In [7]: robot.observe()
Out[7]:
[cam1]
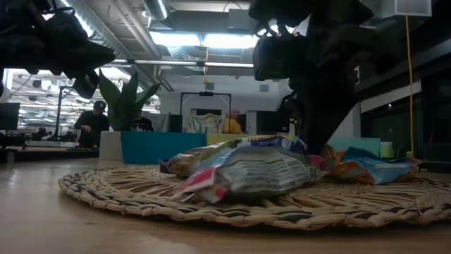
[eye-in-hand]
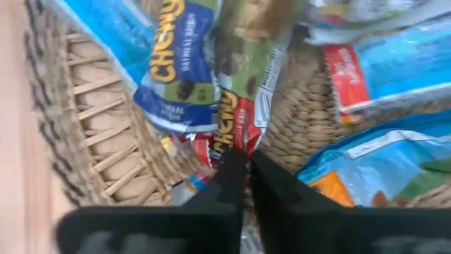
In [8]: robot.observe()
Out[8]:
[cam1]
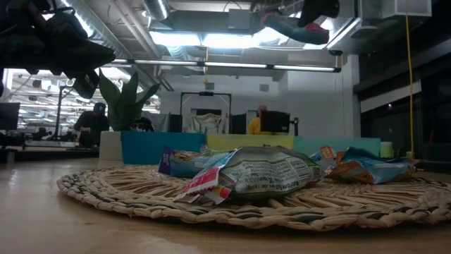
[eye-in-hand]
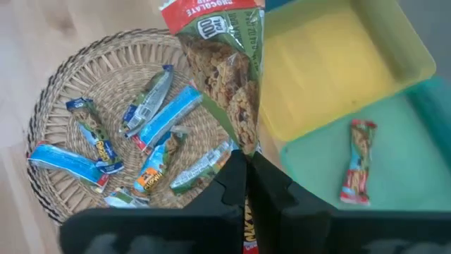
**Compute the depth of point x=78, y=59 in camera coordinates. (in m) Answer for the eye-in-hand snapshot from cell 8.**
0.410

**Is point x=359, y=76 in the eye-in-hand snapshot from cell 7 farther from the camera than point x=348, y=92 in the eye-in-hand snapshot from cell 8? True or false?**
false

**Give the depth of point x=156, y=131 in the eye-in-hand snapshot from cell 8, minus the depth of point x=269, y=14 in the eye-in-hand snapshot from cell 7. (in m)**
0.263

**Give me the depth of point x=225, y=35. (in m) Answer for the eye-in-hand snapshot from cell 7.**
0.099

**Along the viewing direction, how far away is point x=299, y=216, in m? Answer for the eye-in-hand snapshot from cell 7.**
0.053

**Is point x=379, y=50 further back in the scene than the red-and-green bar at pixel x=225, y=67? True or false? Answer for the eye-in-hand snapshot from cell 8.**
true

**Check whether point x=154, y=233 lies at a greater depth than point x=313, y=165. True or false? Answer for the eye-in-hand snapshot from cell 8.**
false

